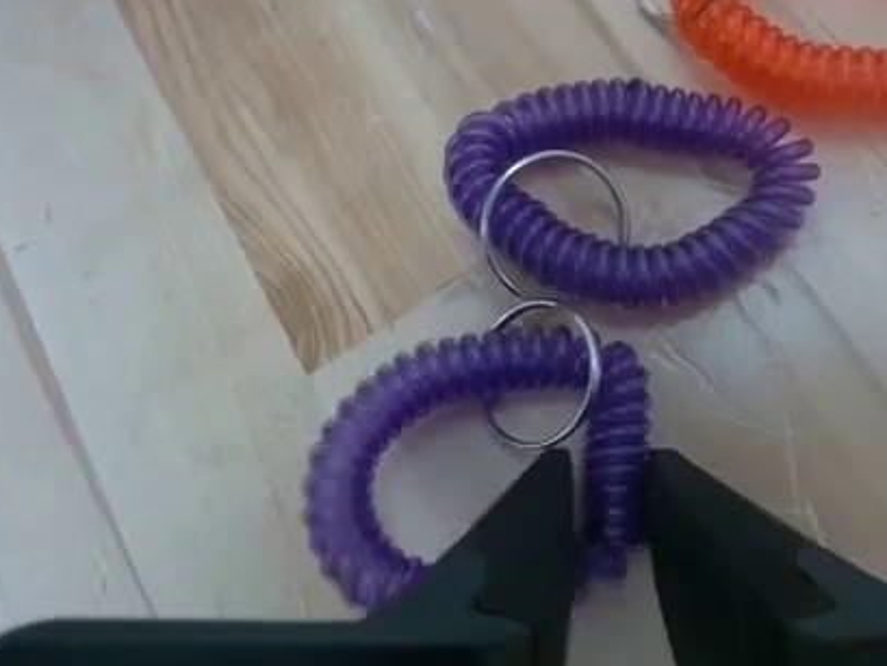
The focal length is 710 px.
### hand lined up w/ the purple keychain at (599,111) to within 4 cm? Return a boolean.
false

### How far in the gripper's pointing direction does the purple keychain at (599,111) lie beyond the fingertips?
2.6 cm

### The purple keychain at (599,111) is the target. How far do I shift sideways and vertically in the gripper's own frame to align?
0.1 cm left and 5.2 cm up

